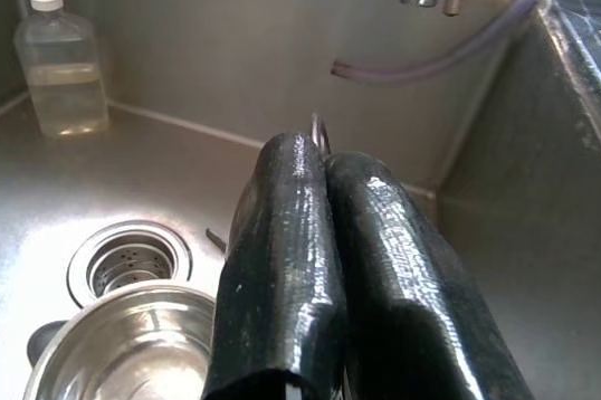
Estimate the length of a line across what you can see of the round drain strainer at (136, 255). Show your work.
Actual span ≈ 10.5 cm
Edge pixels: (68, 273), (184, 243)
Apparent span = √((184 − 68)² + (273 − 243)²) = 120 px
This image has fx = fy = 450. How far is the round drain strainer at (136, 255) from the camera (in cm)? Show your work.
Depth = focal length × actual span ÷ apparent span = 450 × 10.5 ÷ 120 = 39.4 cm
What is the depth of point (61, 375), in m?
0.293
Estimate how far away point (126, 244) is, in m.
0.434
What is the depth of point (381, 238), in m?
0.061
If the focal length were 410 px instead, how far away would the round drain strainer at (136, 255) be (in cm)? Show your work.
Depth = focal length × actual span ÷ apparent span = 410 × 10.5 ÷ 120 = 35.9 cm
